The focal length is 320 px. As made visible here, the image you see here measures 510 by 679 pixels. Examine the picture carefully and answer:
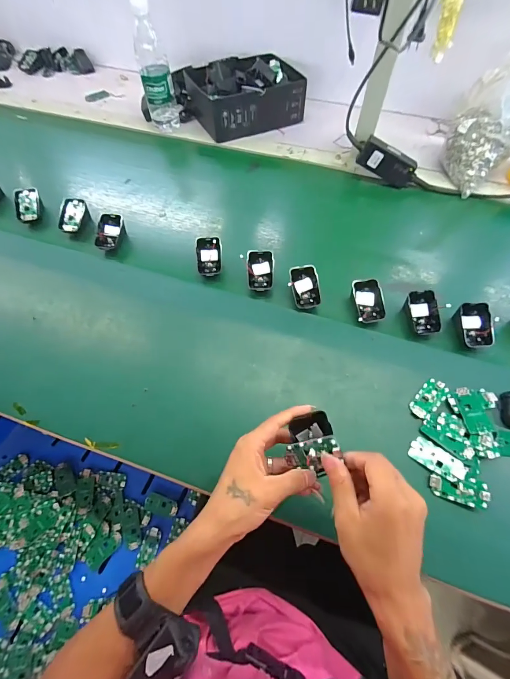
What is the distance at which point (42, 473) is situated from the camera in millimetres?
631

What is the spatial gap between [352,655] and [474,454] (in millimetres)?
311

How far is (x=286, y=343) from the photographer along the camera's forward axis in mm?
502

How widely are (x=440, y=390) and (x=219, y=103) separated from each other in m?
0.718

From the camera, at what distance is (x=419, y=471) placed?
0.420 meters

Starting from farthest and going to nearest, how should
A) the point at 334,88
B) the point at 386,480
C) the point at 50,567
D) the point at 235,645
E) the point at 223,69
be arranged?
the point at 334,88
the point at 223,69
the point at 50,567
the point at 235,645
the point at 386,480

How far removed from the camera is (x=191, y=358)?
522mm

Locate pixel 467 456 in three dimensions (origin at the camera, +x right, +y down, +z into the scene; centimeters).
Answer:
(26.9, 14.9, 41.1)

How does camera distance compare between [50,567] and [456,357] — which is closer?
[456,357]

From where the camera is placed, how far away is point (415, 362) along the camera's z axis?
0.484 metres

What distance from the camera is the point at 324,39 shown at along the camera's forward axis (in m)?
0.893

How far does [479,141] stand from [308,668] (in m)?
0.909

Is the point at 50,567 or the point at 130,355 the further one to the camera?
the point at 50,567

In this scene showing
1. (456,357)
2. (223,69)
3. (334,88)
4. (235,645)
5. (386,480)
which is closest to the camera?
(386,480)

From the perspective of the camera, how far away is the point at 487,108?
666 millimetres

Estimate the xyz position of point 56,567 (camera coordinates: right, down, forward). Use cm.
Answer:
(-34.3, 39.5, 56.2)

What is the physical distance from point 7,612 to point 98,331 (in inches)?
19.20

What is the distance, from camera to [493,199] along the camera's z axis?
680 mm

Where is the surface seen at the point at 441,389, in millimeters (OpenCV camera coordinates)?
(264, 71, 462)

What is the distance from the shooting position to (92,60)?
991 millimetres

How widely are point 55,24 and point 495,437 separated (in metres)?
1.575

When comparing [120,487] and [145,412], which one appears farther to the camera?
[120,487]

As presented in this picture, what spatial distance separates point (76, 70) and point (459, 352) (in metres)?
1.288
